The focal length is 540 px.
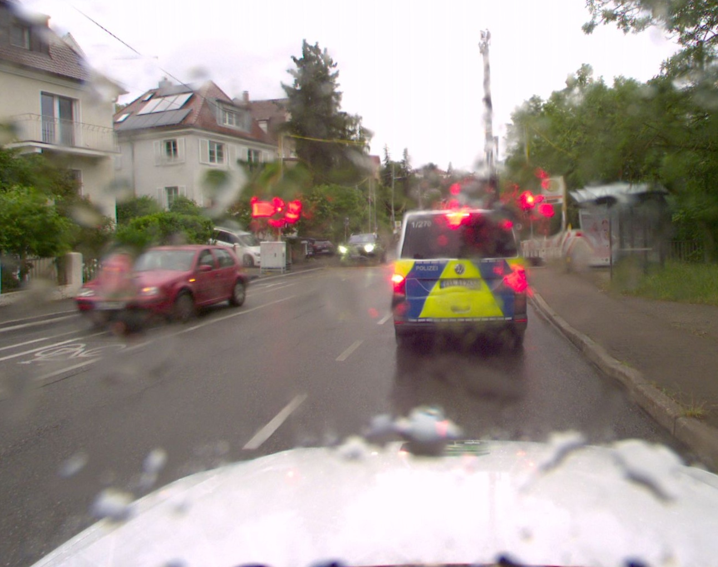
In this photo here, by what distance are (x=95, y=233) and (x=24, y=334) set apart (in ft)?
52.7

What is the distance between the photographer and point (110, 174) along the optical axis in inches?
1021

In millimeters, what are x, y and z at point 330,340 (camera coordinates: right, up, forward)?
(-371, -839, 8531)

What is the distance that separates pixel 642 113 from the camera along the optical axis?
11.6 m

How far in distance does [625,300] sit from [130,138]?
35151 millimetres

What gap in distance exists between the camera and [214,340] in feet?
29.2

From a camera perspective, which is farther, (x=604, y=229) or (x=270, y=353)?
(x=604, y=229)

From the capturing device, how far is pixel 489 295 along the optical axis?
6.95 metres

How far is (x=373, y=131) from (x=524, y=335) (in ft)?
198

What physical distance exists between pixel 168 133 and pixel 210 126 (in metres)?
2.61

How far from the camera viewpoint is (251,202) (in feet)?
97.7

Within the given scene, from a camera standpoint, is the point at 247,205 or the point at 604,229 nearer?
the point at 604,229

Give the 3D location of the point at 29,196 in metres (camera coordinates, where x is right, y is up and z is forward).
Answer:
(-7.97, 2.19, 14.54)

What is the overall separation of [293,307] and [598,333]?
699 cm

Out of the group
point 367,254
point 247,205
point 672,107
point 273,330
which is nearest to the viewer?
point 273,330

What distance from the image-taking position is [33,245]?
13.9 metres

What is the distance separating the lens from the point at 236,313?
38.4 feet

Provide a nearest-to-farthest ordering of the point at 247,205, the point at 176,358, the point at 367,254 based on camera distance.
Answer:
the point at 176,358
the point at 367,254
the point at 247,205

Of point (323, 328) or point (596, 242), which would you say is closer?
point (323, 328)

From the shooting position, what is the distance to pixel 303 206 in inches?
1164

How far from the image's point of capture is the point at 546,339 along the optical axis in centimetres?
764

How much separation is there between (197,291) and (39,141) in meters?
16.1

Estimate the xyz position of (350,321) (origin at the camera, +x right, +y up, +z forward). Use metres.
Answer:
(-0.08, -0.68, 10.26)
